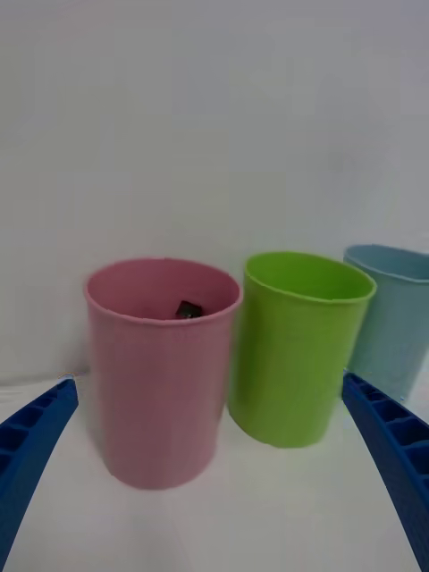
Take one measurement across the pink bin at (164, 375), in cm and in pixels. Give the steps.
Real span ≈ 26.7 cm
Edge pixels: (162, 258), (162, 489)
Span in the image = 489 - 258 = 231 px
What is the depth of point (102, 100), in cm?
42.0
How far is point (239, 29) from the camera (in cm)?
43.5
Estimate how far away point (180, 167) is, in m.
0.476
